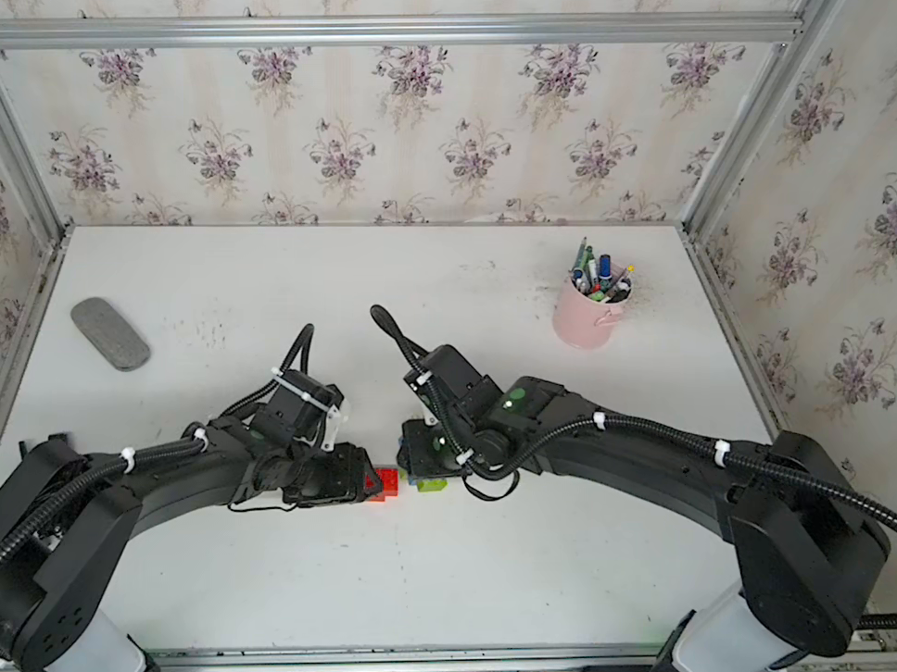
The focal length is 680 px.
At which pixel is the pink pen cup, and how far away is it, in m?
(588, 303), 0.979 m
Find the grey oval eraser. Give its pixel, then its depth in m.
(106, 328), 1.040 m
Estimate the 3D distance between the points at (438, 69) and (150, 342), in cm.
61.5
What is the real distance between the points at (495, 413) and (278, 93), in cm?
66.4
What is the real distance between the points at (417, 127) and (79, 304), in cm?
61.8
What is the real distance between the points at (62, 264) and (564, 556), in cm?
91.7
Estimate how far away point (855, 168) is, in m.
0.927
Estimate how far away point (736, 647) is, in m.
0.564
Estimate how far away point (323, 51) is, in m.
1.020
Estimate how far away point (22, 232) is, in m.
1.168
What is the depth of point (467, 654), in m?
0.799
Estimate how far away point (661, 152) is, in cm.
115.5
